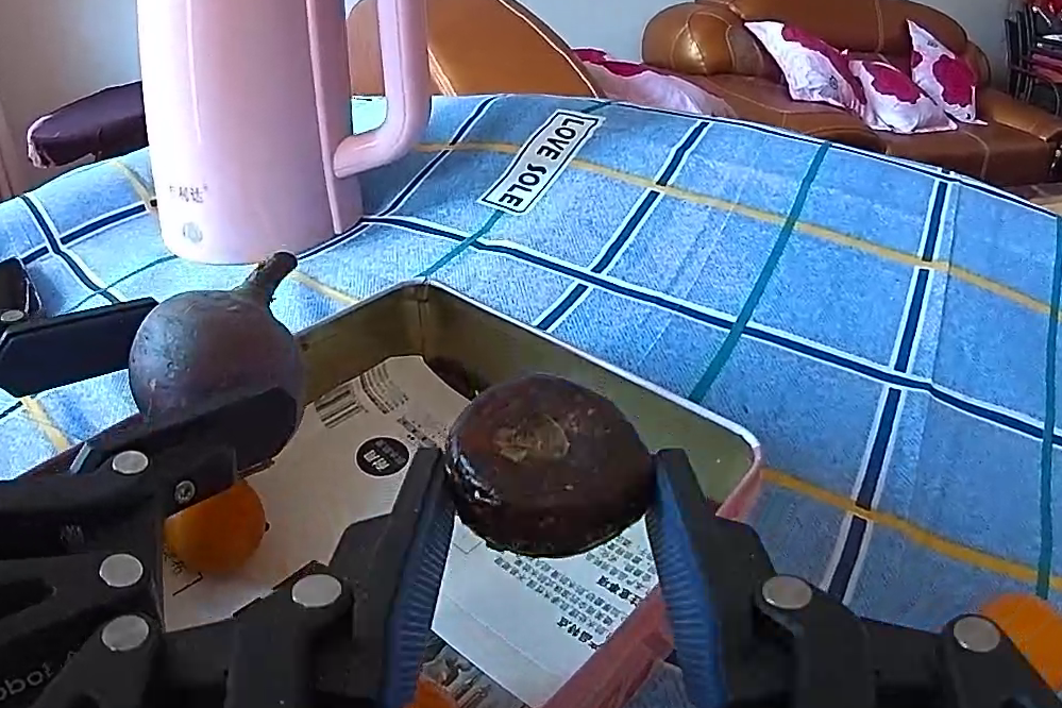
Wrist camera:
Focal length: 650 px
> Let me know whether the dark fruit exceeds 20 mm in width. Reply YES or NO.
YES
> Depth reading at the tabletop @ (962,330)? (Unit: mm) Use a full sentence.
Measured from the camera, the tabletop is 263 mm away.
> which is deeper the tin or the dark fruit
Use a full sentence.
From the camera's viewpoint, the farther of the tin and the dark fruit is the tin.
